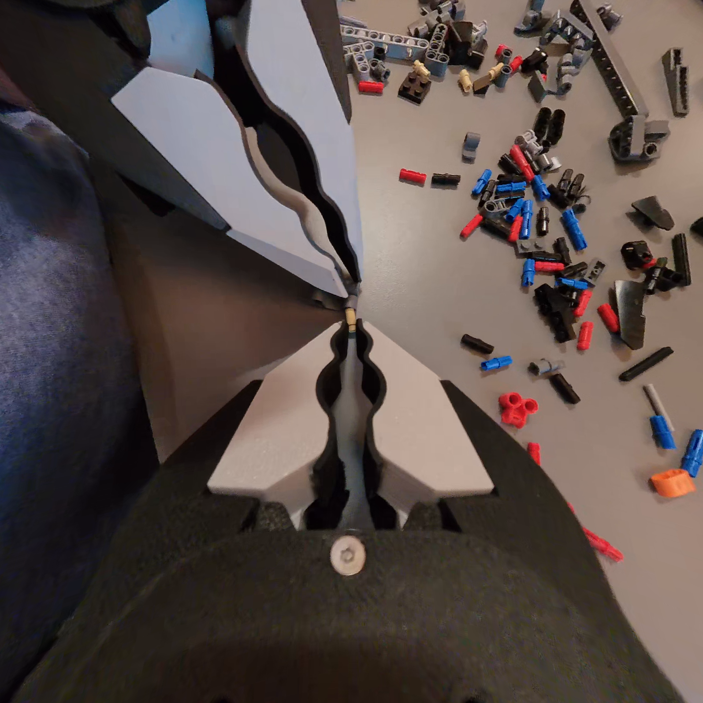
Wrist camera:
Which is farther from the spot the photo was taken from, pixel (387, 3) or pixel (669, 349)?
pixel (387, 3)
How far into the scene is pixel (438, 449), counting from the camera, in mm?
72 millimetres
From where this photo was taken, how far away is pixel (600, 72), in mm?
195 millimetres
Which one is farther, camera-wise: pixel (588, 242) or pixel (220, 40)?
pixel (588, 242)
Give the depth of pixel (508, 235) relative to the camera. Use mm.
166 millimetres
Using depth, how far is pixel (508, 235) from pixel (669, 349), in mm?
101 millimetres
